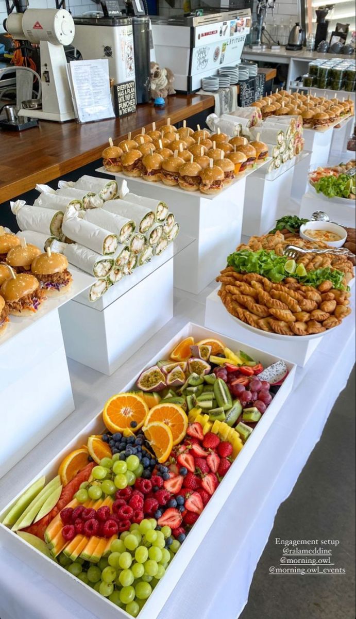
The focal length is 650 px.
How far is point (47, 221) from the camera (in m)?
1.383
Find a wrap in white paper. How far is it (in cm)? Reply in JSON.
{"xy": [88, 232], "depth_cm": 132.0}
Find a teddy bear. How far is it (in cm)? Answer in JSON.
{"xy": [161, 81], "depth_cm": 267.4}
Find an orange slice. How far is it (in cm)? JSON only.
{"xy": [124, 412], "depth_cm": 124.4}
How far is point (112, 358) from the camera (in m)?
1.410
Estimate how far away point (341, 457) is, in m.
1.986
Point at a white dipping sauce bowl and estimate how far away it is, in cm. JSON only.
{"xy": [324, 228], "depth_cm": 178.5}
